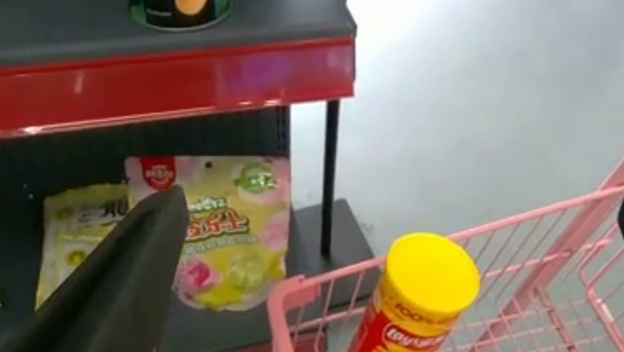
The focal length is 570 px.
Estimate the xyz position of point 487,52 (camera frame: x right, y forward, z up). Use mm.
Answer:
(629, 2033, 434)

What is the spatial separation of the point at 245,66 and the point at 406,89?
1.567 metres

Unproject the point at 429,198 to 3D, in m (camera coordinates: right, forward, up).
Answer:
(0.327, 1.569, -0.067)

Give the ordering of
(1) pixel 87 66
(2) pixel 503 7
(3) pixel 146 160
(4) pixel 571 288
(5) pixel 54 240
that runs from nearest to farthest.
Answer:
(1) pixel 87 66, (3) pixel 146 160, (5) pixel 54 240, (4) pixel 571 288, (2) pixel 503 7

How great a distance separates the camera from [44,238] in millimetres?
749

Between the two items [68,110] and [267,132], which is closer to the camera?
[68,110]

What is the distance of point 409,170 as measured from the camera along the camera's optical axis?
1639 millimetres

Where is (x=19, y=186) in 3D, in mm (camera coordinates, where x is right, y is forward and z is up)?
(-390, 795, -17)

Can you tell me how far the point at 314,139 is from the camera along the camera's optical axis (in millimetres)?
1678

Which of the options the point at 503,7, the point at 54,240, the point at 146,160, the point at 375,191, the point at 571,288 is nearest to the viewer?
the point at 146,160

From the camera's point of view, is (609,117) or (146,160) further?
(609,117)

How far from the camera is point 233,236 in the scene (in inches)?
24.80

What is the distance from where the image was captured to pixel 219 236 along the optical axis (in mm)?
630

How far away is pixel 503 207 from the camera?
1542mm

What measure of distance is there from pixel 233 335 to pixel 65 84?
405 millimetres

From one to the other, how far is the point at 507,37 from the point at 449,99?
462 mm

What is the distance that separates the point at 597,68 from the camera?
200.4cm

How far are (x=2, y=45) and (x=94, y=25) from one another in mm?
52

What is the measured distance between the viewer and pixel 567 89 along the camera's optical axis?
1.919 metres

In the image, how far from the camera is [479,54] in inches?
79.65

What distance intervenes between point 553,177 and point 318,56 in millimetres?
1433

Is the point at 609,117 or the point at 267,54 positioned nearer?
the point at 267,54

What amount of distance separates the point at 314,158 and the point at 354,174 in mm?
121
